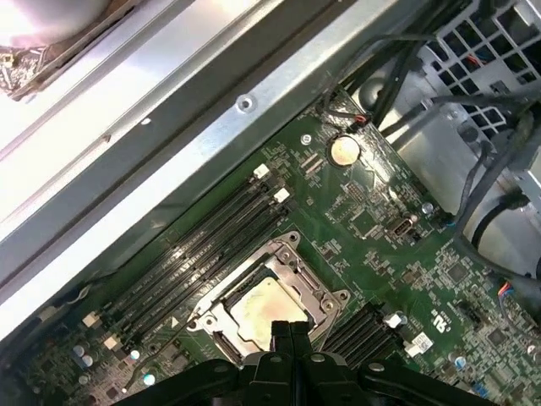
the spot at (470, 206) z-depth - 7.8 inches
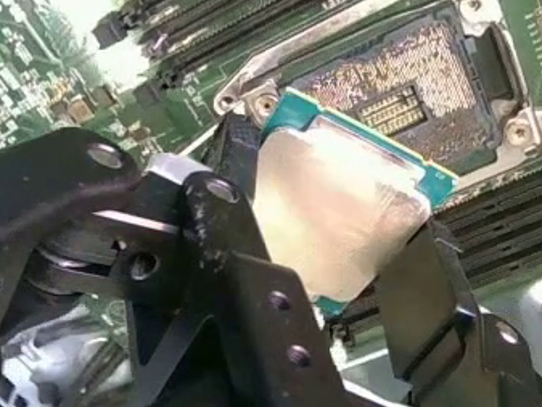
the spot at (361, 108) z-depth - 8.3 inches
